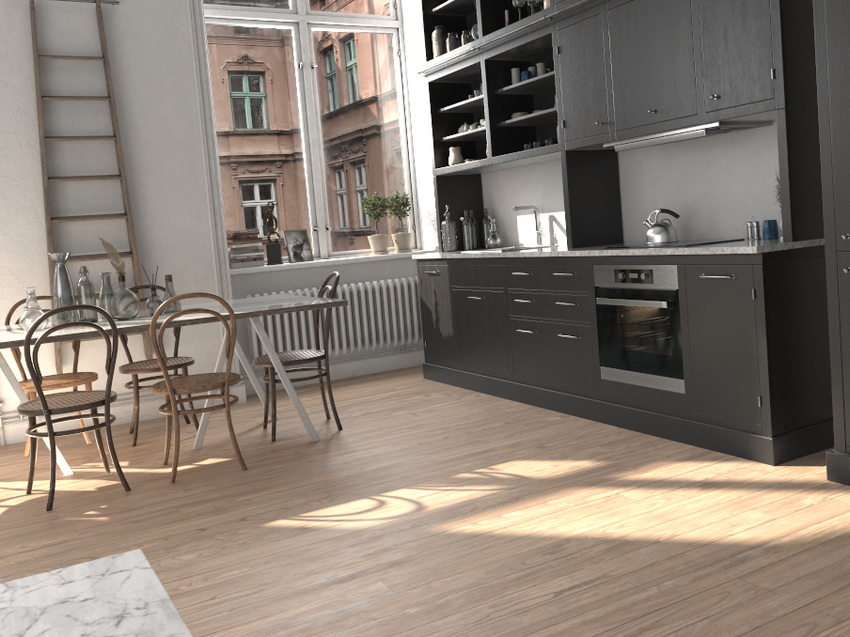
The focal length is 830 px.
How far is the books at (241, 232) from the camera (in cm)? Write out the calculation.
Opposite edges: (227, 234), (259, 232)
Real size ≈ 24.5 cm
Size in pixels = sqrt((259 - 227)^2 + (234 - 232)^2) = 32 px
Depth = focal length * real size / size in pixels = 830 * 24.5 / 32 = 635.5 cm
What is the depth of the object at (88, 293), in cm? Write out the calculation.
Opposite edges: (83, 265), (88, 321)
Real size ≈ 29.8 cm
Size in pixels = sqrt((88 - 83)^2 + (321 - 265)^2) = 56 px
Depth = focal length * real size / size in pixels = 830 * 29.8 / 56 = 441.7 cm
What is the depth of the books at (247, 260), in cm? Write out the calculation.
Opposite edges: (229, 261), (264, 259)
Real size ≈ 26.9 cm
Size in pixels = sqrt((264 - 229)^2 + (261 - 259)^2) = 35 px
Depth = focal length * real size / size in pixels = 830 * 26.9 / 35 = 637.9 cm
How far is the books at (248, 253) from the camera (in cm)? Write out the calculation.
Opposite edges: (228, 253), (264, 252)
Real size ≈ 27.3 cm
Size in pixels = sqrt((264 - 228)^2 + (253 - 252)^2) = 36 px
Depth = focal length * real size / size in pixels = 830 * 27.3 / 36 = 629.4 cm
